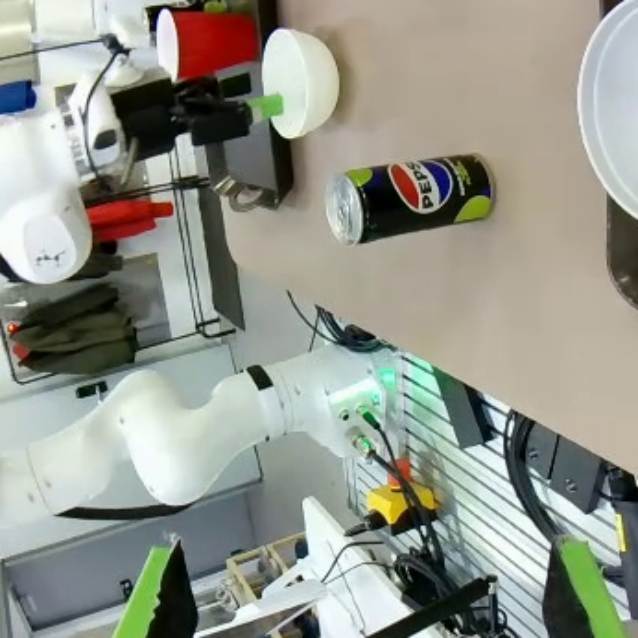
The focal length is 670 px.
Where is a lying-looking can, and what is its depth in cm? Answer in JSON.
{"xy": [377, 203], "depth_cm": 43.8}
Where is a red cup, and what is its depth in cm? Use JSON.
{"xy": [200, 43], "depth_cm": 71.7}
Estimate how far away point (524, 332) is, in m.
0.494
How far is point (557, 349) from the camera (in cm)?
46.7
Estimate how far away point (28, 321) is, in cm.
360.5
